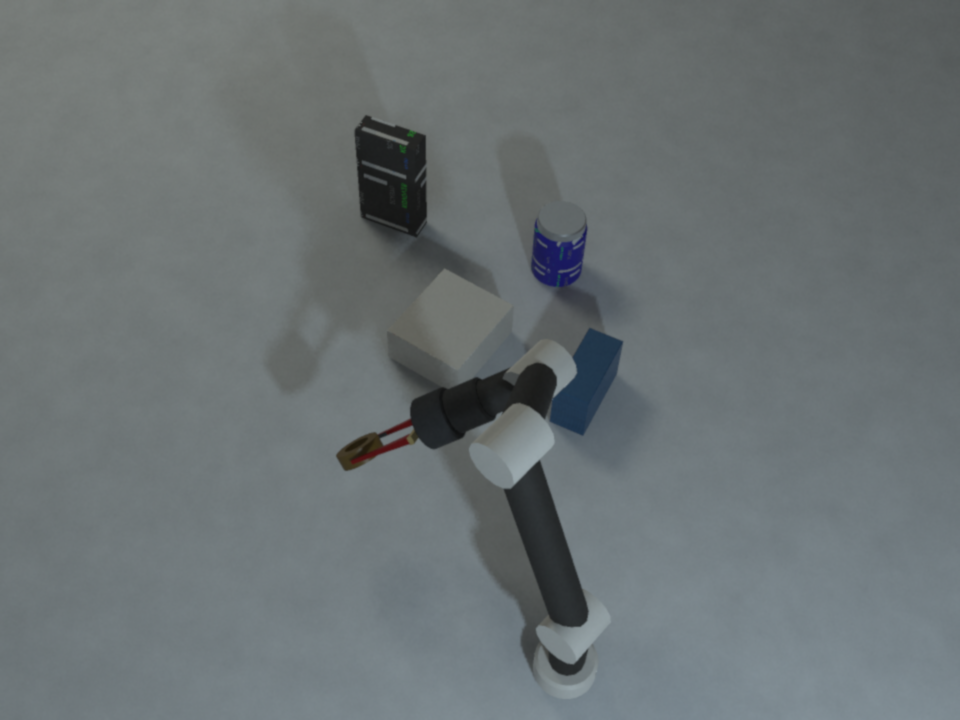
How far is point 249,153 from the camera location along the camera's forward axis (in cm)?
195.7

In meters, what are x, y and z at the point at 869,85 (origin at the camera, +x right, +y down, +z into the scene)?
(0.662, -0.467, 2.094)

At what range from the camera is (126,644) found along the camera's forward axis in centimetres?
146.1

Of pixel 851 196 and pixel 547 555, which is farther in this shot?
pixel 851 196

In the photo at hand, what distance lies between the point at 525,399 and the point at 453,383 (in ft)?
1.408

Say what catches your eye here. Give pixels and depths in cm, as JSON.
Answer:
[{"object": "block", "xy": [588, 382], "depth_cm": 161.2}]

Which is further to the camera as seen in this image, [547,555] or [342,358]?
[342,358]

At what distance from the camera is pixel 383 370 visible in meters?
1.711

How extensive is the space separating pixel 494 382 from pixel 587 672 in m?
0.354

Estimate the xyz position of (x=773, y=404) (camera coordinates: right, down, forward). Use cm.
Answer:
(40.4, 6.1, 169.4)

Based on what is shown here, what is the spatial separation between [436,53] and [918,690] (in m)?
1.275

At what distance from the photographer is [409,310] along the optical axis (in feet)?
5.571

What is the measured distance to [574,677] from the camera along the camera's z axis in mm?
1415

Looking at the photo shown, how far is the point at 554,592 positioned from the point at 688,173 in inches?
35.18

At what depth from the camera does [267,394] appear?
5.516 feet

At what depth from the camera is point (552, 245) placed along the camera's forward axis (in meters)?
1.732

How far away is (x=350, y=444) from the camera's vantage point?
1485mm
